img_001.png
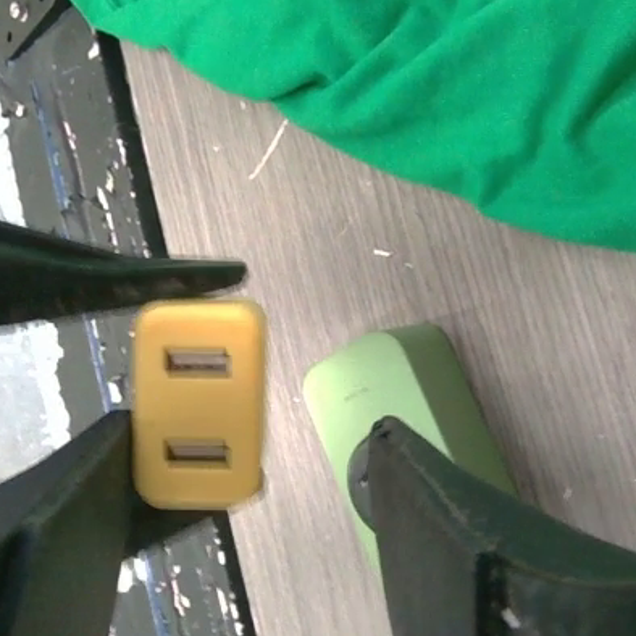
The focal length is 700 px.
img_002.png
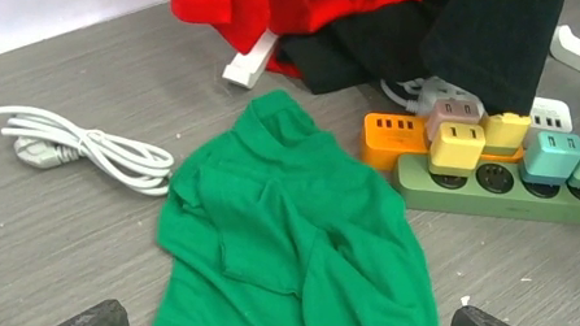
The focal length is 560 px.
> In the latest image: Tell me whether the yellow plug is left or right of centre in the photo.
Right
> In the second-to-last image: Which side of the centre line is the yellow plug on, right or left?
Left
